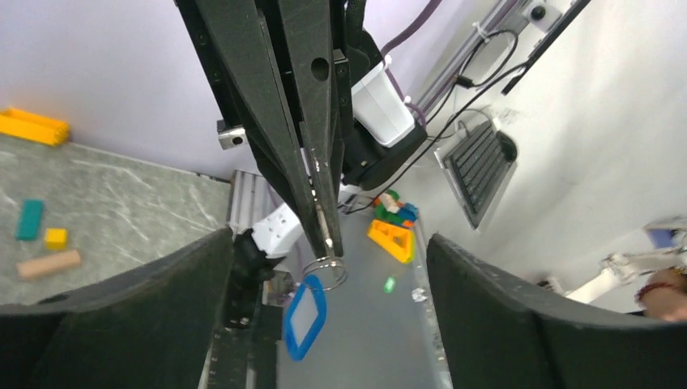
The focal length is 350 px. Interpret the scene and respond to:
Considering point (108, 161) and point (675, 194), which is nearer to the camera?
point (108, 161)

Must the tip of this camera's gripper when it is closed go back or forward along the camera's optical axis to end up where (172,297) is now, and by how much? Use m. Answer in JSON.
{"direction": "back", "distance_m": 0.053}

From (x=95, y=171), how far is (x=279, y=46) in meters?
0.723

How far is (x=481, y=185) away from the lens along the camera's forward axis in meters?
0.725

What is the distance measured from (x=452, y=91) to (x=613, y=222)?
4.739 feet

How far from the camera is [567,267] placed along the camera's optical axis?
194.2 centimetres

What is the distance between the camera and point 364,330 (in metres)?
0.765

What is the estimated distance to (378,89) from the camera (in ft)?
1.214

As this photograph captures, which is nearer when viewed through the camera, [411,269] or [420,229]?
[411,269]

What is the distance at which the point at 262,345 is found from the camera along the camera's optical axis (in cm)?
63.6

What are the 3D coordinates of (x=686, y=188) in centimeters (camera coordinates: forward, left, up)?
(146.8, -145.9, 3.5)

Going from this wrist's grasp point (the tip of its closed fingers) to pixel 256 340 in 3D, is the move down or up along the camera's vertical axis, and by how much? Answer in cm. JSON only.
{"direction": "down", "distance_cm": 24.6}

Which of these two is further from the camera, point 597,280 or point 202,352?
point 597,280

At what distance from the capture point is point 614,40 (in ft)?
2.922

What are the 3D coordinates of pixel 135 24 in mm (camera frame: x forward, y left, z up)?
(586, 351, 291)

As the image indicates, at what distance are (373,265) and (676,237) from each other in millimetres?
1677

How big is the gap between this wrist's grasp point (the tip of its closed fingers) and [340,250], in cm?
1.1

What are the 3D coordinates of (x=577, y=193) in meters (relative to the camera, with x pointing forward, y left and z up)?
(1.416, -0.959, 0.014)

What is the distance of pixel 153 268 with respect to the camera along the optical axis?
9.7 cm

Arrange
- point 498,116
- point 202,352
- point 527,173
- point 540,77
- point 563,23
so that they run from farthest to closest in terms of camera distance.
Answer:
point 527,173, point 498,116, point 540,77, point 563,23, point 202,352

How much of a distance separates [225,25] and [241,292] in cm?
60.2

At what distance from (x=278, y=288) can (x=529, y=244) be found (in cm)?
142.8

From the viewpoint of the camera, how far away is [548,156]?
121.6 cm

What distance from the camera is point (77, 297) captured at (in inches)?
3.00

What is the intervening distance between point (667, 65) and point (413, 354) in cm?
105.3

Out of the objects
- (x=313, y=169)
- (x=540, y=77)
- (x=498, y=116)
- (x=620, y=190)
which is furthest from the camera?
(x=620, y=190)

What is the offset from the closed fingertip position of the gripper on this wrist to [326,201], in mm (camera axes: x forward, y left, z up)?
(1, 1, 15)
